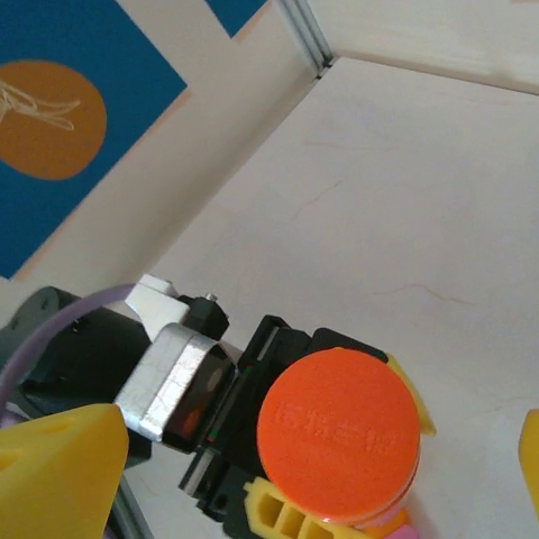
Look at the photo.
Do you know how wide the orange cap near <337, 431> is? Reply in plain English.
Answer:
The true width of the orange cap near <337, 431> is 4.9 cm.
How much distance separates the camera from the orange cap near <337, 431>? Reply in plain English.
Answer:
Relative to the camera, the orange cap near <337, 431> sits at a depth of 12.8 cm.
